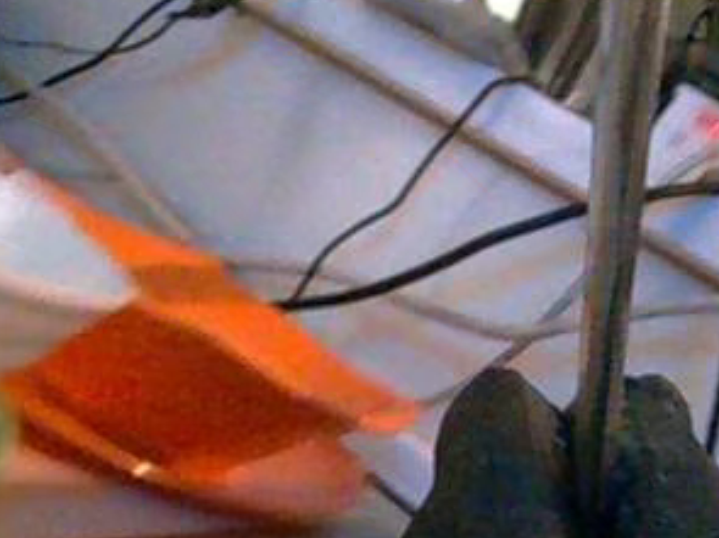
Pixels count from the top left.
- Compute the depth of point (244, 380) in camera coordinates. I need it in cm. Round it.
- I'd say 34 centimeters.
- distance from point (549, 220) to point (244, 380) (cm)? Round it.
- Straight line: 20 centimeters.
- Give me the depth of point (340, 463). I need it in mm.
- Depth: 416 millimeters.
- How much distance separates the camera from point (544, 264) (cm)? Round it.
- That's 52 centimeters.
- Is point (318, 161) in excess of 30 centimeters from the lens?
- Yes.
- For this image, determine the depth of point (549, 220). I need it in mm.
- I'd estimate 478 millimeters.
